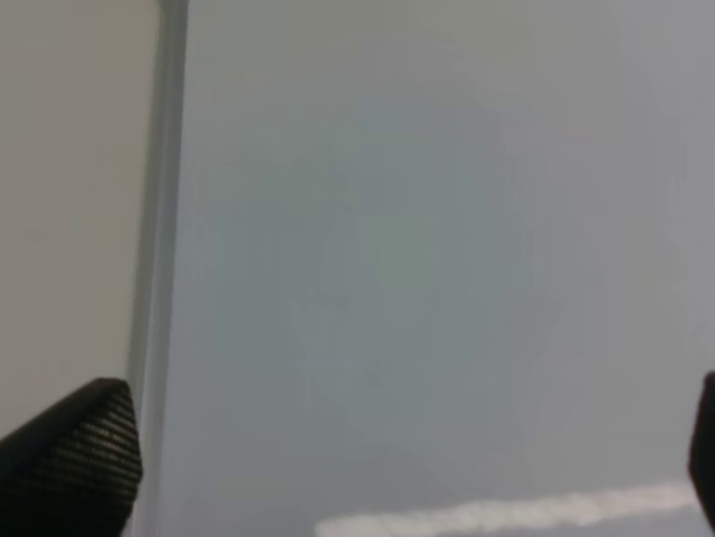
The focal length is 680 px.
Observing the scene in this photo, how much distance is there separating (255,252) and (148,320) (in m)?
0.08

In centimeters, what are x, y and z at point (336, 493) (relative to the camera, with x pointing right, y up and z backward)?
(-1.5, -12.1, -37.2)

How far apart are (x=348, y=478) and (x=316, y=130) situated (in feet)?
0.75

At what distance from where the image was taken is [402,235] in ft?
1.43

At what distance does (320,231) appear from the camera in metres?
0.43

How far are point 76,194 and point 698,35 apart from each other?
1.480 feet

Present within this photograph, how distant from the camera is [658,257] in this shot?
0.44 metres

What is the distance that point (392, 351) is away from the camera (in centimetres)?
40.5

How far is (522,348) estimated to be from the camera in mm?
410

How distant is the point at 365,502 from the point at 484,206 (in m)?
0.20

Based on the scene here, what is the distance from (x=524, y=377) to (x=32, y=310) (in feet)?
0.95

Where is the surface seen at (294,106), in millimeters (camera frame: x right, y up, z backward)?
(-48, 114, -466)

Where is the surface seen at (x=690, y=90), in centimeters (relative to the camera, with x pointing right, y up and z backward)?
(23.2, 12.9, -48.5)

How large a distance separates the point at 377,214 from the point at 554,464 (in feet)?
0.61

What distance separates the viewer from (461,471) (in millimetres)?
380

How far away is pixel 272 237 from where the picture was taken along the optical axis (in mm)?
431

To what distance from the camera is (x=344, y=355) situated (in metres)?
0.40

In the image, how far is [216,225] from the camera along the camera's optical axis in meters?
0.43
